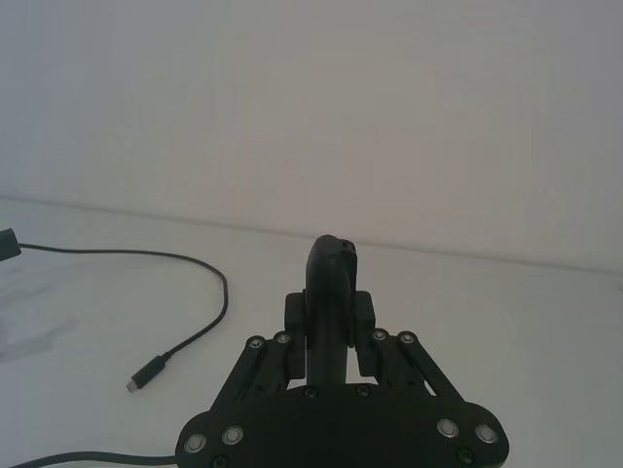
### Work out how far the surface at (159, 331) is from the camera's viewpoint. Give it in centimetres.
37.6 cm from the camera.

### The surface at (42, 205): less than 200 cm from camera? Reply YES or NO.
YES

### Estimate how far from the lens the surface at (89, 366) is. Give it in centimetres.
Approximately 33.7 cm.

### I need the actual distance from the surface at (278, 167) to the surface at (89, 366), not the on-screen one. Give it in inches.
Close to 14.1 in.

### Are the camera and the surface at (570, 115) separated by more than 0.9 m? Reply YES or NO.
NO

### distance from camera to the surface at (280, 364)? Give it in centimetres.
That's 14.0 cm.

